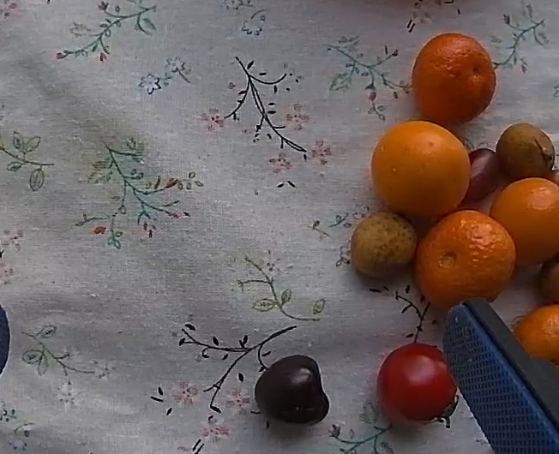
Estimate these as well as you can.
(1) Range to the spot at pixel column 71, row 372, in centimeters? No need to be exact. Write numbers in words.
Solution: twenty centimetres
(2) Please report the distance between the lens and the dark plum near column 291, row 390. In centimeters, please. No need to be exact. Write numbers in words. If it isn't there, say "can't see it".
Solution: nineteen centimetres
